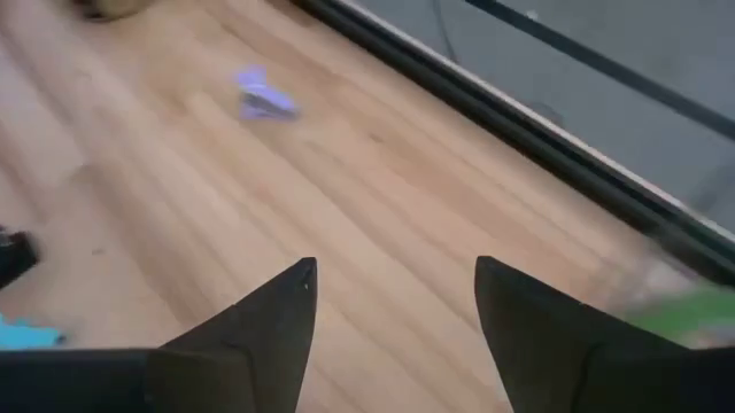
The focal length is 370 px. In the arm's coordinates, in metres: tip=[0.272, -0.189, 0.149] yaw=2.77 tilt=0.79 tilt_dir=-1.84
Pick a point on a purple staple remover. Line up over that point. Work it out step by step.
Purple staple remover: pixel (267, 102)
Where the gripper would land: (405, 332)
Gap right in the image ≈ -0.115 m
Gap up in the image ≈ 0.195 m
Image right, in the arm's axes = (cos(yaw), sin(yaw)) = (cos(2.77), sin(2.77)) = (-0.932, 0.363)
Image up, in the arm's axes = (-sin(yaw), cos(yaw)) = (-0.363, -0.932)
Move = gap right × image right + gap up × image up = -0.115 × (-0.932, 0.363) + 0.195 × (-0.363, -0.932) = (0.036, -0.223) m
Target = tip + move = (0.272, -0.189) + (0.036, -0.223) = (0.308, -0.412) m
Length of the move = √(0.036² + (-0.223)²) = 0.226 m
Lined up already (within 0.02 m)? 0.226 ≥ 0.02, so no
